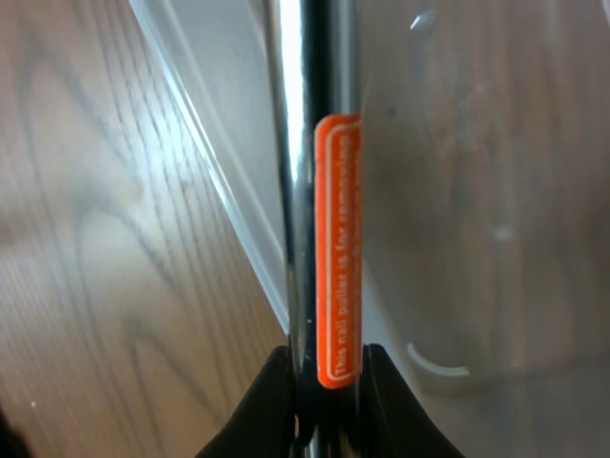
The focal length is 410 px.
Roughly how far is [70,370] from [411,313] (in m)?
0.261

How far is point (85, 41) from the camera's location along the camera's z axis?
0.251 m

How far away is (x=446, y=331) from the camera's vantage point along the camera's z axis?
0.244m

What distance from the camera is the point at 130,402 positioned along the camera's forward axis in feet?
1.035

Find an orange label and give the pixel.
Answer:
[337, 242]

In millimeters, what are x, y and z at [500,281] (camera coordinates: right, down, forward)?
(111, 30, 229)

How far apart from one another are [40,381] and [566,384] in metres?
0.376

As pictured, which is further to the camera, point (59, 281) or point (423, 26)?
point (59, 281)

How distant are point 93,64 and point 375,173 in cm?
18.3

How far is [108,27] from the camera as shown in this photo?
0.806 feet

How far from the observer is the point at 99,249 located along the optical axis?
11.29 inches

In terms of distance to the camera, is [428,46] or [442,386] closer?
[428,46]

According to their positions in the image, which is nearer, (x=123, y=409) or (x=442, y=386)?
(x=442, y=386)

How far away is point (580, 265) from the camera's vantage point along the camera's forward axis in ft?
0.710

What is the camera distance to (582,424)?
0.238 meters

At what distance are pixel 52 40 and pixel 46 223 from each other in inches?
4.70

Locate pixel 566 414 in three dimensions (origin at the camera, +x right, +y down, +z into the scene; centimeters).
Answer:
(15.7, 11.1, 23.9)

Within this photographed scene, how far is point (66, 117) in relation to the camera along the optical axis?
26.7cm
